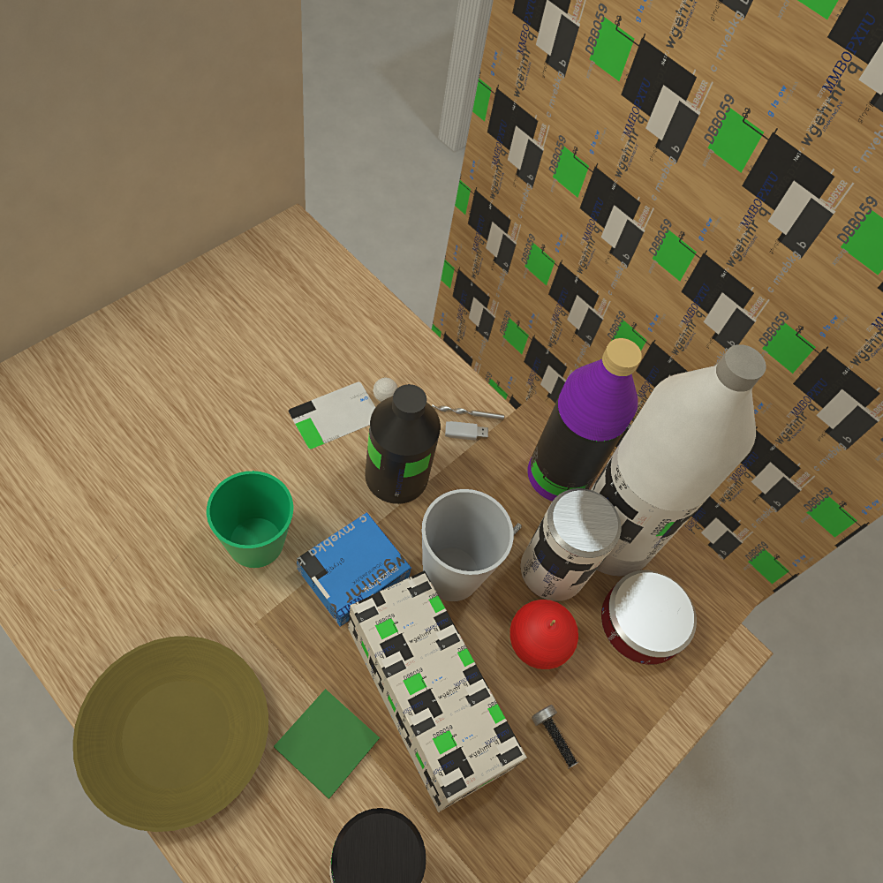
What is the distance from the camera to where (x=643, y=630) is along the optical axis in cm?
77.6

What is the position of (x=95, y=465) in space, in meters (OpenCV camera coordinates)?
(-0.342, 0.024, 0.828)

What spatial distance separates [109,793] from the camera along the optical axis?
0.67 meters

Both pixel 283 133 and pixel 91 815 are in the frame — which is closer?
pixel 283 133

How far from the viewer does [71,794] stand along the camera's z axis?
1.29 metres

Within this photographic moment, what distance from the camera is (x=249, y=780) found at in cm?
68.3

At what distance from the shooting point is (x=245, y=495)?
2.576 feet

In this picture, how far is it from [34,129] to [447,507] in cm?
48.1

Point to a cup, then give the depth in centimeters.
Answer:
(251, 516), 81.5 centimeters

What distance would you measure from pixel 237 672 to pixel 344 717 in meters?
0.10

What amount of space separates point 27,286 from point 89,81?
0.717ft

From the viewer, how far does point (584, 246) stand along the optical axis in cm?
118.6

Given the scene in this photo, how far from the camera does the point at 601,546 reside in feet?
2.35

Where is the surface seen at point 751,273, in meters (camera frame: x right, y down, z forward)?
(0.370, -0.200, 0.997)

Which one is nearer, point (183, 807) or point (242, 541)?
point (183, 807)

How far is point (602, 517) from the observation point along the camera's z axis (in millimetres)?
731

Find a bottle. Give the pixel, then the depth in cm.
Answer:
(679, 454), 63.8 cm

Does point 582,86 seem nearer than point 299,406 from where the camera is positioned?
No

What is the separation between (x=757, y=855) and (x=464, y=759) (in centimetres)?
95.9
